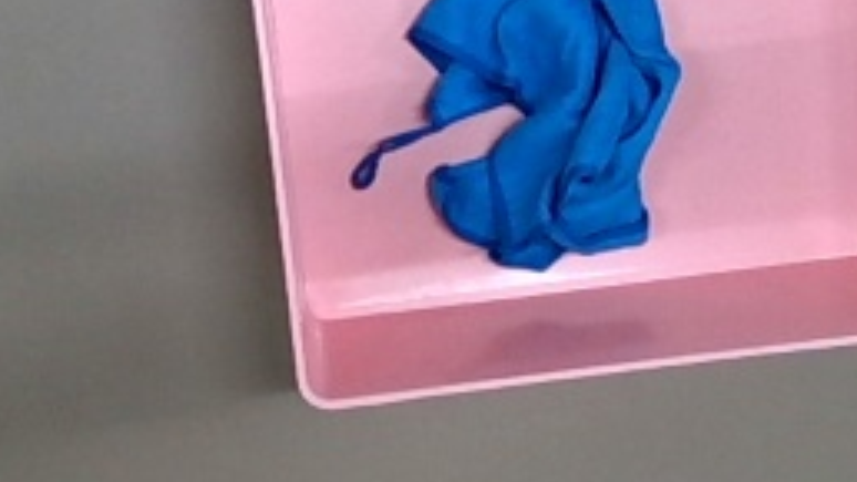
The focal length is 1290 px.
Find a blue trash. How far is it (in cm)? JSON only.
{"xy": [549, 91], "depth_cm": 61.8}
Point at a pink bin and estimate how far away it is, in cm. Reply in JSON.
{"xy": [277, 141], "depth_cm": 57.7}
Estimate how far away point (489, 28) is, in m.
0.623
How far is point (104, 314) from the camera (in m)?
0.669
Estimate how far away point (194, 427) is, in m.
0.680
